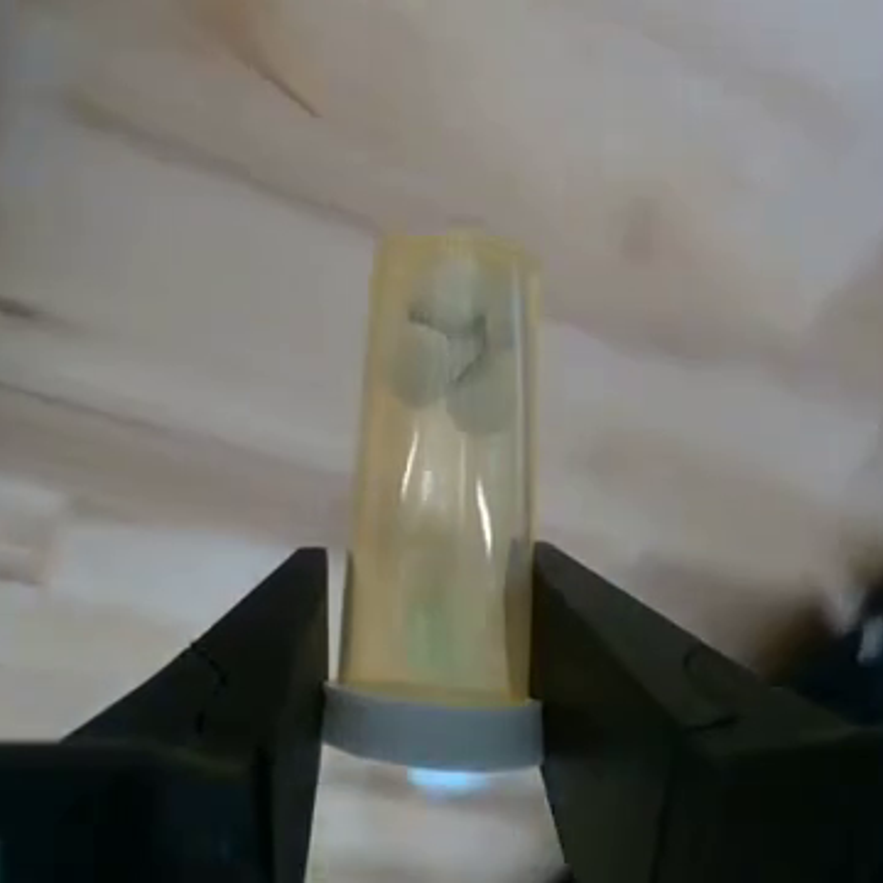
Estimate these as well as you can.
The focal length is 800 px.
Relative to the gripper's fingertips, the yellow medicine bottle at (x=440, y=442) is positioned 0.1 centimetres right, 2.3 centimetres up and 0.8 centimetres back.
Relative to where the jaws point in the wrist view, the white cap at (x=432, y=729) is 0.1 centimetres down.
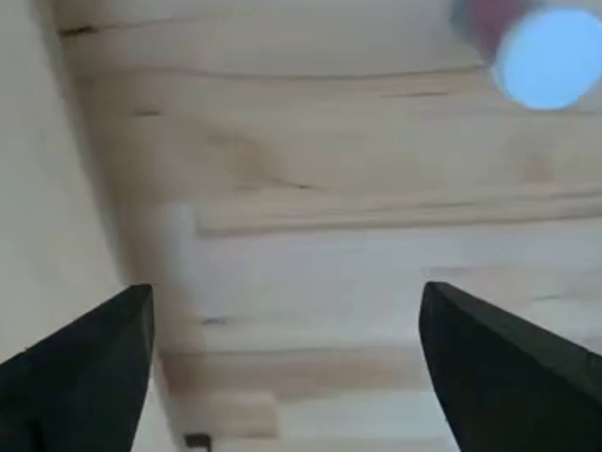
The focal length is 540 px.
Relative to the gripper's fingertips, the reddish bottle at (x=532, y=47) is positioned 6.3 centimetres right, 4.7 centimetres up and 4.8 centimetres forward.
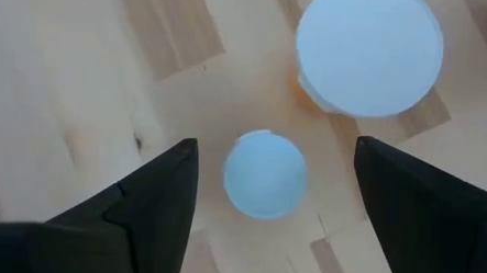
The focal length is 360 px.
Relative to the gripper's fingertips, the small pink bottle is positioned 0.4 centimetres left, 0.6 centimetres down and 0.2 centimetres back.
